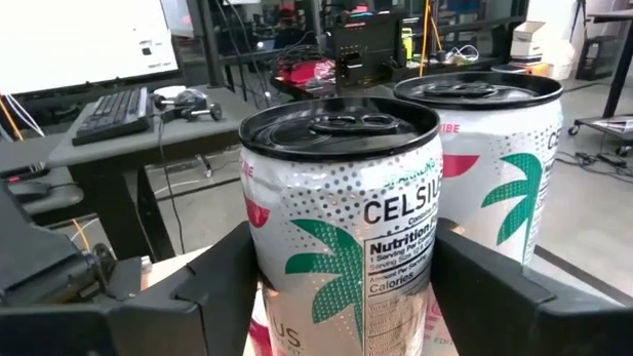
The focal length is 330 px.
What distance is the surface at column 412, row 234 from the camera at? Give it in metres. Just the number. Answer: 0.080
Tell me how far into the scene the surface at column 250, row 174 sits, measured from the camera. Give it in metres. Just the number. Answer: 0.080
What's the camera's distance to the surface at column 288, row 253? Give it in metres. Just the number. Answer: 0.081
Which is the far one, the surface at column 278, row 16 or the surface at column 335, row 275? Answer: surface at column 278, row 16
I want to know how far the surface at column 514, row 20 is from the camera. Give it in metres. Just the number. Answer: 3.896
Check whether the distance from the camera to the surface at column 481, row 329 exceeds 0.14 m. Write 1 for yes and 0 for no. Answer: 0
